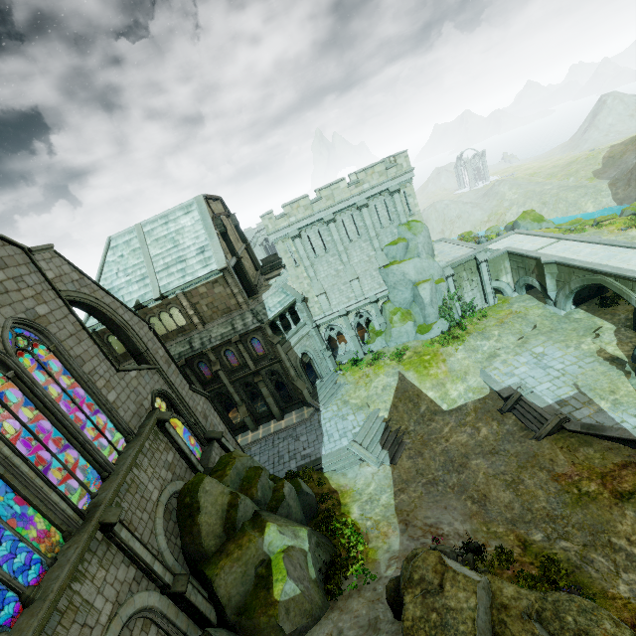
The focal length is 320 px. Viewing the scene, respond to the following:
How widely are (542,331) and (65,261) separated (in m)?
33.1

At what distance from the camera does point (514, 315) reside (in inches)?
1166

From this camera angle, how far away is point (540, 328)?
26.9 m

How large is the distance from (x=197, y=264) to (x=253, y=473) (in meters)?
16.9

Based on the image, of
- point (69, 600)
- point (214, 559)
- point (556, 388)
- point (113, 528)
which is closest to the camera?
point (69, 600)

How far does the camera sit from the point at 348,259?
2986cm

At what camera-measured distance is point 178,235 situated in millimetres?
27250

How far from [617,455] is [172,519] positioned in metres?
23.0

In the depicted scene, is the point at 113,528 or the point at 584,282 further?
the point at 584,282

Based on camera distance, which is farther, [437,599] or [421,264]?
[421,264]

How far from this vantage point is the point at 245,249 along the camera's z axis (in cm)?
3747

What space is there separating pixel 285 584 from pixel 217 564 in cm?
299

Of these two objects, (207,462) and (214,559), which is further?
(207,462)

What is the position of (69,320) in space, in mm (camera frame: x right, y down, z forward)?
(-11149, 111, 14242)

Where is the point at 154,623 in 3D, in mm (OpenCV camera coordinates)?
(-6117, 11434, 11898)

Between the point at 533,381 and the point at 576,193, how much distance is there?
63.3m

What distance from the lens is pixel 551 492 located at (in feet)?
55.7

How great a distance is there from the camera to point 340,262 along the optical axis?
98.3 ft

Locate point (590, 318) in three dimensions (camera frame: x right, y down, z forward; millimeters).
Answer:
(21861, 40, 25484)

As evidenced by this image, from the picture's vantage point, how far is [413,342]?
30.6m

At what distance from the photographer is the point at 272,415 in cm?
3006

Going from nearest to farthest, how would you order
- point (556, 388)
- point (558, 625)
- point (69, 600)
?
point (558, 625) < point (69, 600) < point (556, 388)

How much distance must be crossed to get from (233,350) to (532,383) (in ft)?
75.7
